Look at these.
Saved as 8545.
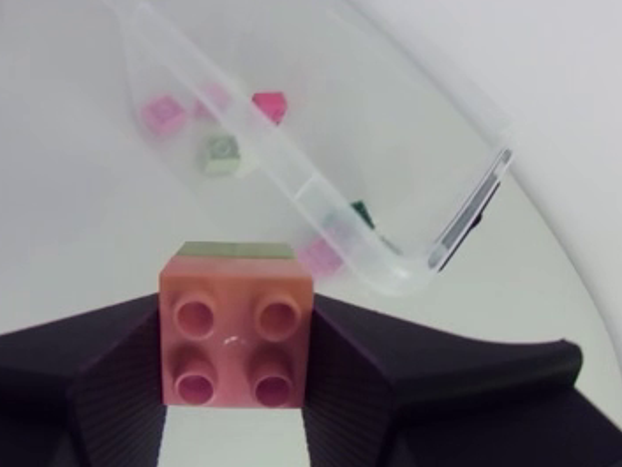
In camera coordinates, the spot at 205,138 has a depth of 28.4 cm.
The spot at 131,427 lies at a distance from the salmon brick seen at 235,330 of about 3.2 cm.
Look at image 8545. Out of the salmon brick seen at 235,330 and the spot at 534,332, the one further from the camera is the spot at 534,332.
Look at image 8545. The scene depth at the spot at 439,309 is 39.1 cm.
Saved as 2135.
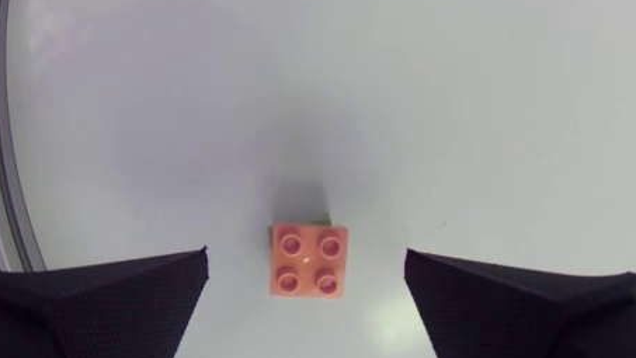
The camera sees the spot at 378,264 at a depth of 16.9 cm.
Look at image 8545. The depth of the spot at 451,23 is 49.1 cm.
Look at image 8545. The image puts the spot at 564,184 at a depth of 48.9 cm.
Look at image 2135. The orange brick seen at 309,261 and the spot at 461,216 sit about 9.4 cm from each other.
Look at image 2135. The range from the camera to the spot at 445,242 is 16.9 cm.
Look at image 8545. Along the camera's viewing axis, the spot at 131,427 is 6.0 cm out.
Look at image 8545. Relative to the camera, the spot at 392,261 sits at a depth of 18.1 cm.
